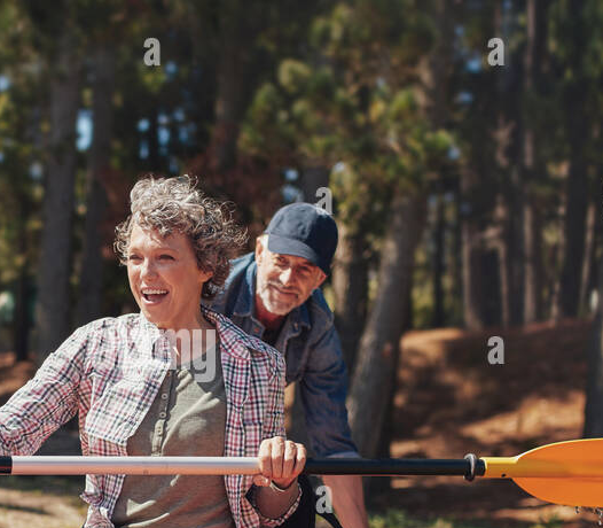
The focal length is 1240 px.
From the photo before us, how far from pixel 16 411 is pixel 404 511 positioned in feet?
30.4

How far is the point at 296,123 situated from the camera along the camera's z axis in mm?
10908

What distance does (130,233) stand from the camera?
12.9ft

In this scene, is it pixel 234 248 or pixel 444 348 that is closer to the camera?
pixel 234 248

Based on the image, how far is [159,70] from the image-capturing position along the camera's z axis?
14939 millimetres

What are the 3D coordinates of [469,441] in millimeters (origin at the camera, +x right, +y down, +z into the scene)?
(2385, 2540, 17894)

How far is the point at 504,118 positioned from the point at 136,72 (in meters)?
5.82

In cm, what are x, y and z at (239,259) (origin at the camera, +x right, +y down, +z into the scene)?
(-23, -1, 458)

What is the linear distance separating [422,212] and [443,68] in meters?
1.30

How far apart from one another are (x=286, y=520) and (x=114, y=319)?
1021 mm

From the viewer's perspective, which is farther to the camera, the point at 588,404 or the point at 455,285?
the point at 455,285

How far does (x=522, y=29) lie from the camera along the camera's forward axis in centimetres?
2381

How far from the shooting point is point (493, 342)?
19.0 metres

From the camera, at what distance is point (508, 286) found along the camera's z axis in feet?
78.7

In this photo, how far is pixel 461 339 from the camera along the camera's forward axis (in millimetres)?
20760

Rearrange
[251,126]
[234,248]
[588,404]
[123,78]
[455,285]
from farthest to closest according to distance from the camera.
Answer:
[455,285] > [123,78] > [588,404] > [251,126] > [234,248]

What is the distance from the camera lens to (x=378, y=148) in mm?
10766

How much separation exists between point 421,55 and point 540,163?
8.98m

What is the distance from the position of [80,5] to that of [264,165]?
224 cm

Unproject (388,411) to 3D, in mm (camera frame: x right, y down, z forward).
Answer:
(857, 1472, 12424)

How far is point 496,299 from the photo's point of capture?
3049 centimetres

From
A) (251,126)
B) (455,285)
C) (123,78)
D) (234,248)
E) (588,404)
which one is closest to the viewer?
(234,248)
